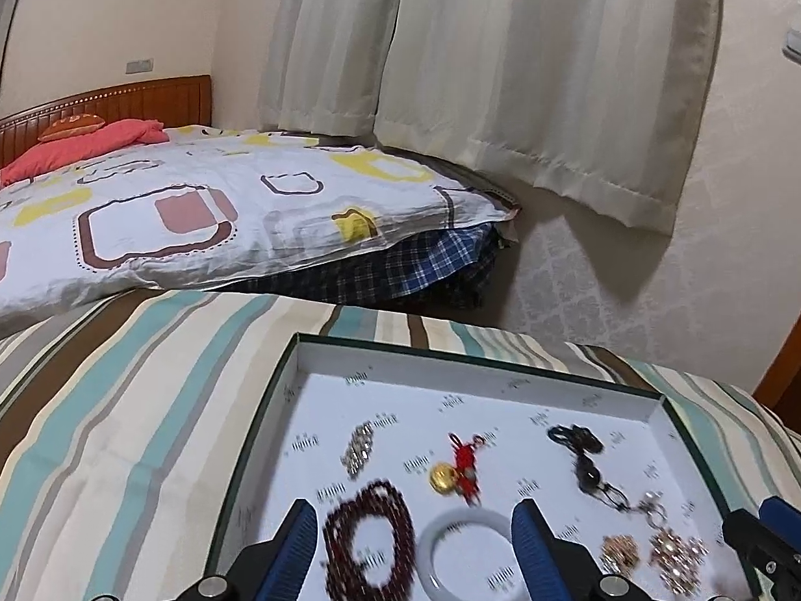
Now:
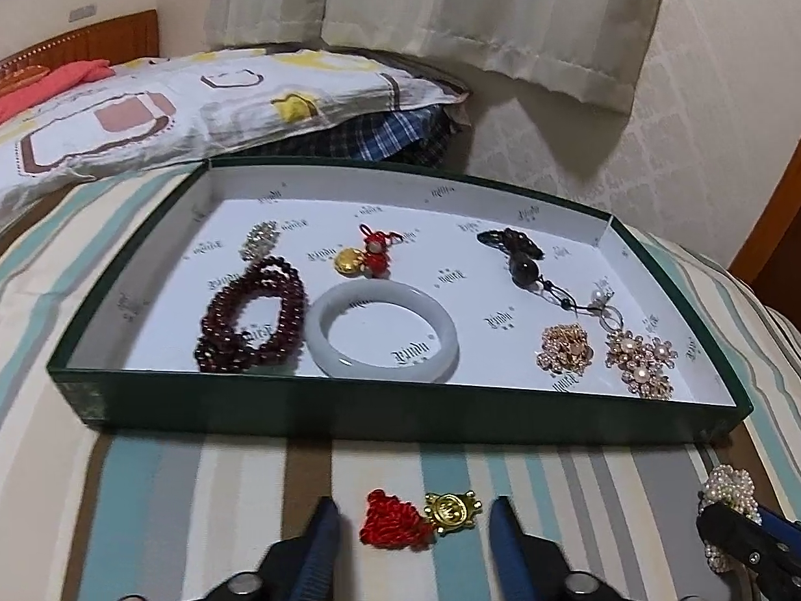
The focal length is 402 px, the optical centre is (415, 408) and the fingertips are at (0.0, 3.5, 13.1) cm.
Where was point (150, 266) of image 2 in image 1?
[257, 467]
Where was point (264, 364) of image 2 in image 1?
out of view
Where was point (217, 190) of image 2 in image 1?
[304, 363]
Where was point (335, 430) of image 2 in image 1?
out of view
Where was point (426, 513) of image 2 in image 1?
out of view
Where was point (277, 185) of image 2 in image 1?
[364, 367]
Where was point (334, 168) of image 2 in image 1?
[421, 359]
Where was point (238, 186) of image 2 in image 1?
[325, 363]
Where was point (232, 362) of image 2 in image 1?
[360, 599]
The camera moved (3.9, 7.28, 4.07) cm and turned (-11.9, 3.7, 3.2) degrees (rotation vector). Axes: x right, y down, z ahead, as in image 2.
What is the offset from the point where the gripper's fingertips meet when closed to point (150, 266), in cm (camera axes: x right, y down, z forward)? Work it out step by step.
Match in image 1: (257, 467)
Lens distortion: too large to triangulate
Estimated depth ~ 17.2 cm
Right of the camera ~ -14.3 cm
Down from the camera ~ -7.7 cm
From the fingertips = (right, down, depth) - fingertips = (-14.3, -7.7, 17.2) - (0.0, 3.5, 13.1) = (-14.3, -11.2, 4.1) cm
Between the fingers? no
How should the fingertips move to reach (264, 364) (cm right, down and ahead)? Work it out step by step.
Match in image 1: out of view, so can't triangulate
Estimated depth ~ 15.0 cm
Right of the camera ~ -6.0 cm
Down from the camera ~ -1.7 cm
From the fingertips = (right, down, depth) - fingertips = (-6.0, -1.7, 15.0) - (0.0, 3.5, 13.1) = (-6.0, -5.2, 1.9) cm
Between the fingers? no
